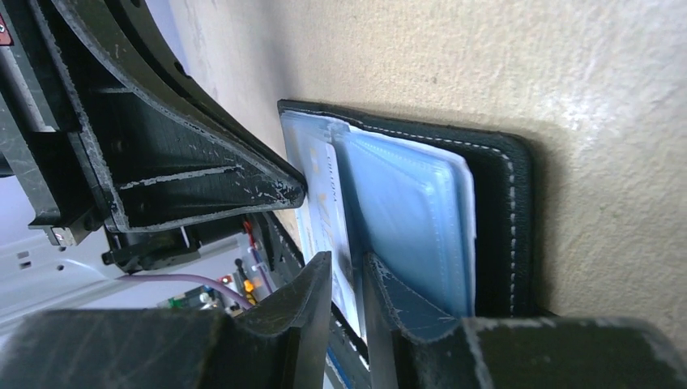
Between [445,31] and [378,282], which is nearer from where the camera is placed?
[445,31]

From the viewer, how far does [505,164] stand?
7.0 cm

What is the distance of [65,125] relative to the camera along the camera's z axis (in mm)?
126

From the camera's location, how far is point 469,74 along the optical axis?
77 millimetres

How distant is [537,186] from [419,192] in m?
0.03

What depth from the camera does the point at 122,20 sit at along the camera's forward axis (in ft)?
0.46

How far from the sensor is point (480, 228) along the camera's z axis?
81mm

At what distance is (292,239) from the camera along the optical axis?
30.5 cm

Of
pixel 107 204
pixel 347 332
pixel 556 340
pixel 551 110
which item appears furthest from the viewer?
pixel 347 332

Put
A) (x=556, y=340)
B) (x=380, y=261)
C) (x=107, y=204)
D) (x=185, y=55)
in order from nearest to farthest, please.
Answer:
(x=556, y=340) → (x=380, y=261) → (x=107, y=204) → (x=185, y=55)

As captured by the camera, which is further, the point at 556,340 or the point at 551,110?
the point at 551,110

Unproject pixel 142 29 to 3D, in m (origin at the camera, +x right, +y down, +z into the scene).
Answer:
(-0.088, -0.072, 0.147)

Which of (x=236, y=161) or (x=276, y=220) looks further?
(x=276, y=220)

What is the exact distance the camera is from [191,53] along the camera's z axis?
19.16 inches

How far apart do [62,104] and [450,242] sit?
5.54 inches

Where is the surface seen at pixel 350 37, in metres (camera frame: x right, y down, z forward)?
(0.000, -0.053, 0.114)

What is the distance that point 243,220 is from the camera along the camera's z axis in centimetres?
42.6

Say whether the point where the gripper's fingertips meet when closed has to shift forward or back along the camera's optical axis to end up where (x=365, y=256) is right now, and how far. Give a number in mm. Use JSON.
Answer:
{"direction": "back", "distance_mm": 18}

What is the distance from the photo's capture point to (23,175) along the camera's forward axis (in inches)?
5.08

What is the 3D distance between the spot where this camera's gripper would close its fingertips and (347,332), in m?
0.11

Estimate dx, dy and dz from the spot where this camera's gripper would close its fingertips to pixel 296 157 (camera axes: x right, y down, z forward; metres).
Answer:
(-0.026, -0.048, 0.035)

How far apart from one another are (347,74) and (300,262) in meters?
0.20

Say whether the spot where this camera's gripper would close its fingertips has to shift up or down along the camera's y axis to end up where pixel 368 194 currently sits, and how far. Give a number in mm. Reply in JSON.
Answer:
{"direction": "up", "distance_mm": 28}

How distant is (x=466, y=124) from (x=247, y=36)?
183mm

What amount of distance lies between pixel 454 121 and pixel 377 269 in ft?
0.17

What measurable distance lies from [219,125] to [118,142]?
0.04 meters

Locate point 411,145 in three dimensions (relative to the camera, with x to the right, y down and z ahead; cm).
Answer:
(1.6, -1.4, 9.1)
